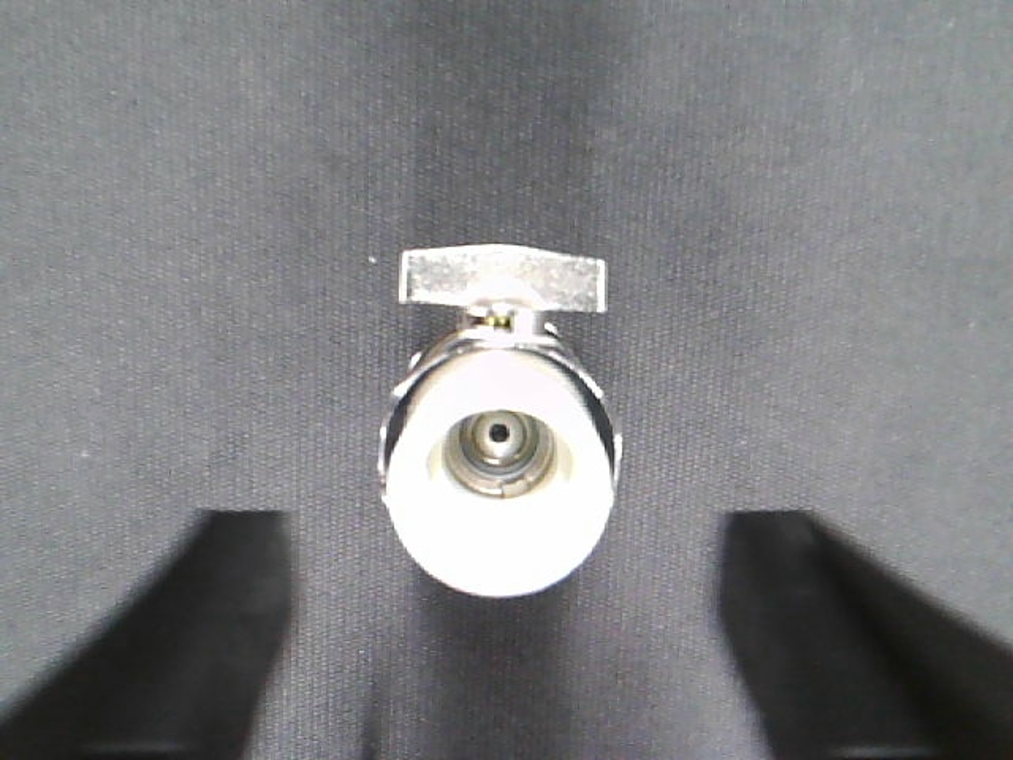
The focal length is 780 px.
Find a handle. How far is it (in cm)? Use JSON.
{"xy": [500, 282], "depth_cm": 17.4}
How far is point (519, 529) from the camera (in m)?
0.16
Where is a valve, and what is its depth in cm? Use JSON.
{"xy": [499, 483], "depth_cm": 17.6}
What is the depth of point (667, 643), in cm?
23.0
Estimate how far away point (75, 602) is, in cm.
22.9
